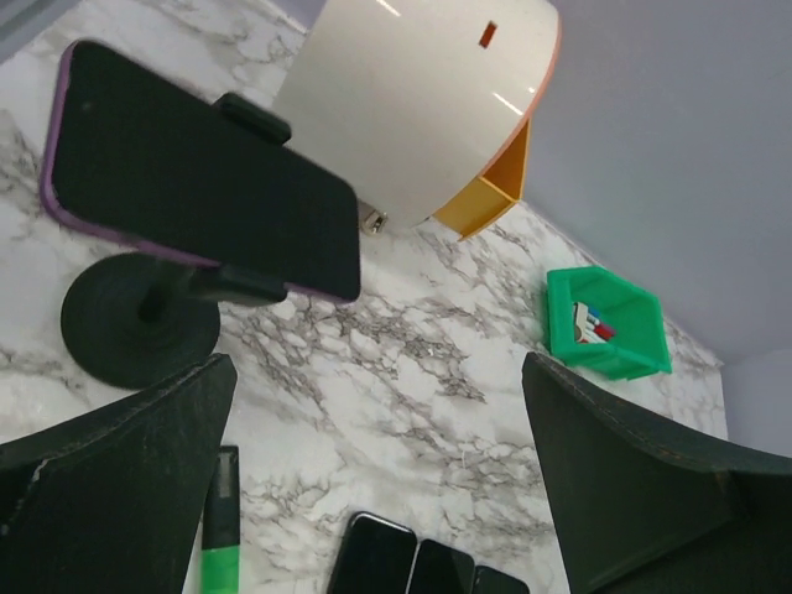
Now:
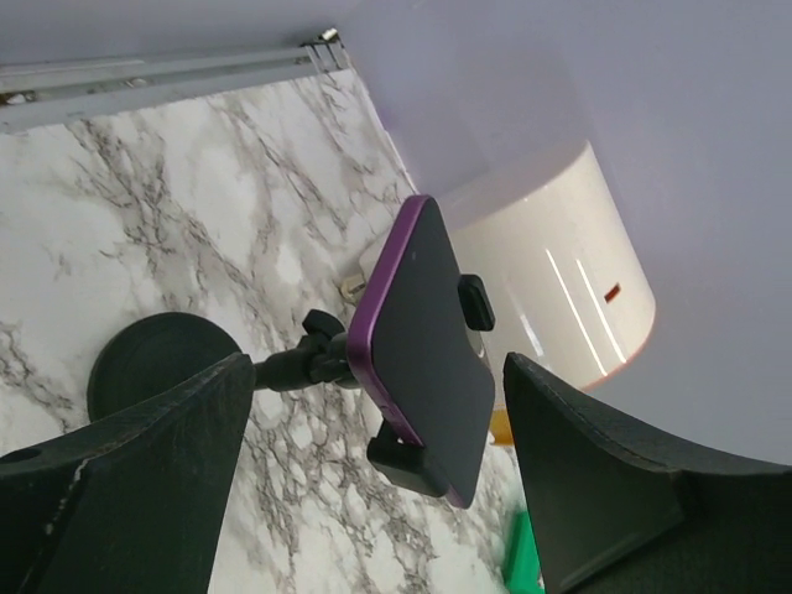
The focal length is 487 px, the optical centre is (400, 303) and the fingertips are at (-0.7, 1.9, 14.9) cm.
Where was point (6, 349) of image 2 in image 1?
out of view
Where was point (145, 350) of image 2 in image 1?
[92, 300]
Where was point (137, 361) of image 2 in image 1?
[91, 311]
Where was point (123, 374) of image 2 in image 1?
[84, 326]
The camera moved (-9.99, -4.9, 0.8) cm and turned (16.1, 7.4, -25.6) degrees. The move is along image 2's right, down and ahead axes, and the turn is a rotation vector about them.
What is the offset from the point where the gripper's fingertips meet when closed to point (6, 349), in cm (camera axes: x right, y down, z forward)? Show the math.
In image 1: out of view, so can't triangulate
Depth by eye ≈ 27.4 cm
Right of the camera ≈ -22.5 cm
Down from the camera ≈ 2.7 cm
From the fingertips = (right, down, depth) - fingertips = (-22.5, 2.7, 27.4) - (-0.7, 1.9, 14.9) = (-21.8, 0.8, 12.5) cm
Between the fingers? no
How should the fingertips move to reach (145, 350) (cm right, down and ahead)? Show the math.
In image 1: (92, 300)
Lens distortion: small
Without the rotation = (92, 300) rotated by (-16.1, -7.4, 25.6) degrees = (3, 278)
Parallax in x = 3 - 145 = -142 px
Pixels from centre = 3 - 400 = -397 px
Depth = (focal length · move right - pixels from centre · move ahead) / parallax = (487 · (-9.99) - (-397) · 0.8) / (-142) = (-4865.13 - (-317.6)) / (-142) = -4547.53 / (-142) = 32.0 cm
Right of the camera ≈ -16.9 cm
Down from the camera ≈ 3.2 cm
From the fingertips = (right, down, depth) - fingertips = (-16.9, 3.2, 32.0) - (-0.7, 1.9, 14.9) = (-16.2, 1.3, 17.1) cm
Between the fingers? no
